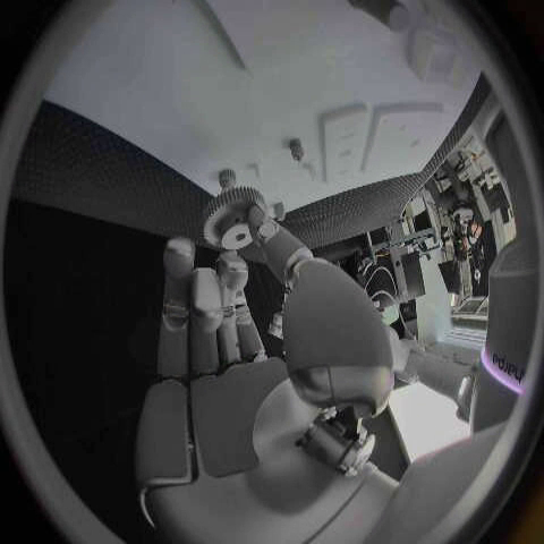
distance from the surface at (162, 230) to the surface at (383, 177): 44.2 cm
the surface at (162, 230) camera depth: 26.1 cm
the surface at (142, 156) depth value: 11.1 cm
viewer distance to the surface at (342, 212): 36.5 cm
